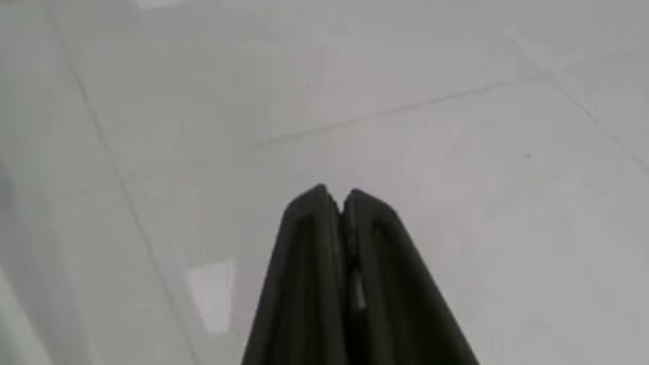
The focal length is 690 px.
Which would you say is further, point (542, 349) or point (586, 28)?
point (586, 28)

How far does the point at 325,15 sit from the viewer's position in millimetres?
1248

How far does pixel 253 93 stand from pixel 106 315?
1.453ft

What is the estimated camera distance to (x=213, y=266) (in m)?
0.84

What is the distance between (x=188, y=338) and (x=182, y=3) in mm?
693

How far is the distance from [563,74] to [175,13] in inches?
26.53

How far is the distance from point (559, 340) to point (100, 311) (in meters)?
0.55

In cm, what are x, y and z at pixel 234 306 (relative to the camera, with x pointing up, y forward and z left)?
(-14.9, 80.4, 10.8)

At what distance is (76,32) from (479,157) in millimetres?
691

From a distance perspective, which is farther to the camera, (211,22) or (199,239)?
(211,22)

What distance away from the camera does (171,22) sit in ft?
3.94

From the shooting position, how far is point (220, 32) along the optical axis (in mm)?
1186

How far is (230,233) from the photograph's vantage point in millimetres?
883

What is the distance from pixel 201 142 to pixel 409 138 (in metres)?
0.31

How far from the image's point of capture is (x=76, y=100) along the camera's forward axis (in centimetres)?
103.4

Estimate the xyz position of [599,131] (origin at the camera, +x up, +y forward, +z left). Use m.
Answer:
(0.076, 1.096, -0.425)

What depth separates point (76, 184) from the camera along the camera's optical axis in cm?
91.5

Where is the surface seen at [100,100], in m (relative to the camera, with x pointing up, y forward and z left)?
(0.124, 1.039, 0.344)

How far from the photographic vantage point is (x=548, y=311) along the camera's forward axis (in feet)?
2.79

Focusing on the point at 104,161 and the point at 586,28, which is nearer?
the point at 104,161

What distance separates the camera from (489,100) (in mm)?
1123
